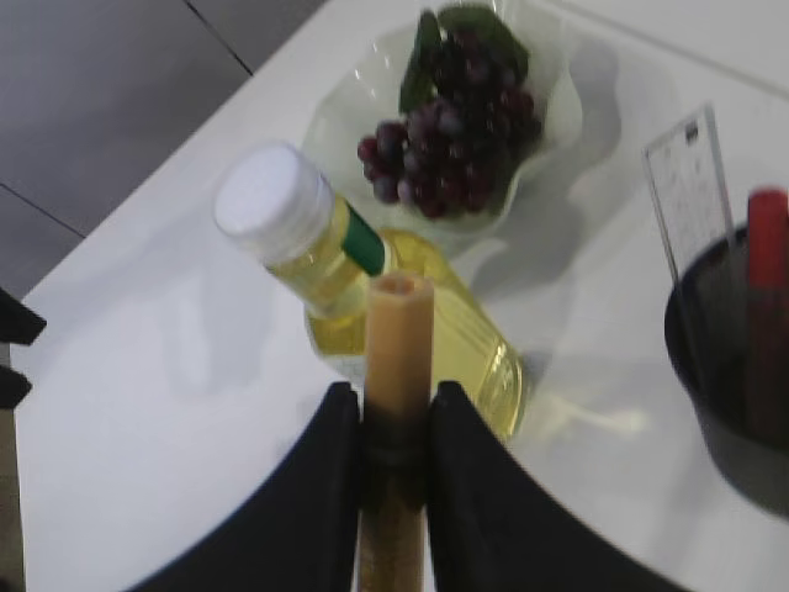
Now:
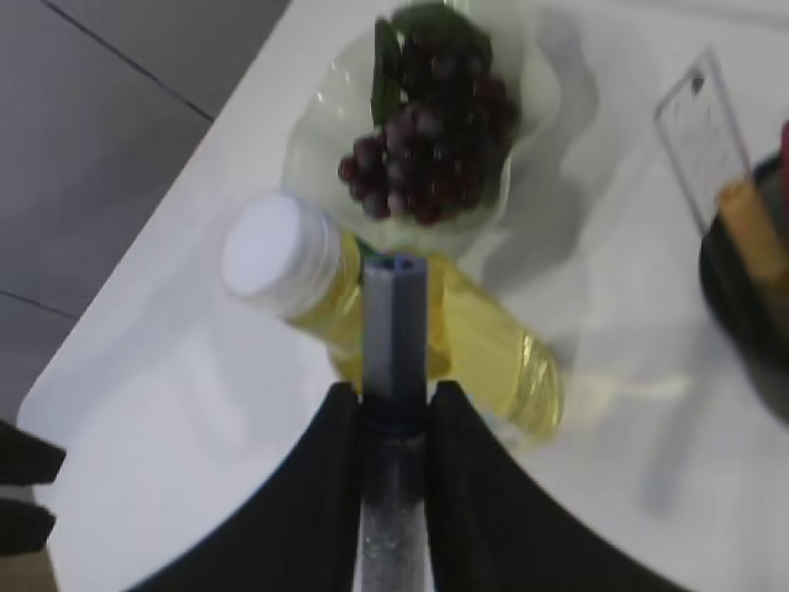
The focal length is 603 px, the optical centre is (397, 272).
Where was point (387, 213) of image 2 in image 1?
[395, 200]
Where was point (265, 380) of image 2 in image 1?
[243, 334]
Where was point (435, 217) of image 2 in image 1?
[439, 213]
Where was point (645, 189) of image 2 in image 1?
[644, 229]
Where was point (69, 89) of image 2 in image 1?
[119, 17]
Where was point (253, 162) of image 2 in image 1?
[279, 124]
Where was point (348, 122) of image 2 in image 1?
[376, 104]
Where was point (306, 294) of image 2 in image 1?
[290, 248]
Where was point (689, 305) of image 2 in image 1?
[659, 347]
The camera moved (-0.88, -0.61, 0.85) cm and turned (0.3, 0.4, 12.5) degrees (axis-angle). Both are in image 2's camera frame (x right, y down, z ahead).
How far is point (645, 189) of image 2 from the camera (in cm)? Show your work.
Same point in image 1: (644, 229)
Lens distortion: small
Without the rotation = (644, 229) rotated by (-0.3, -0.4, -12.5) degrees = (624, 180)
Shift in x = 624 - 645 = -21 px
Pixels from centre = 624 - 397 = 227 px
Depth = (focal length * move right - pixels from centre * move ahead) / shift = (603 * (-0.88) - 227 * 0.85) / (-21) = (-530.64 - 192.95) / (-21) = -723.59 / (-21) = 34.5 cm
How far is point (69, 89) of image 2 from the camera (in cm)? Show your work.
Same point in image 1: (119, 17)
Lens distortion: small
Without the rotation = (119, 17) rotated by (-0.3, -0.4, -12.5) degrees = (66, 87)
Shift in x = 66 - 69 = -3 px, too small to triangulate
Estimated depth: about 91.6 cm
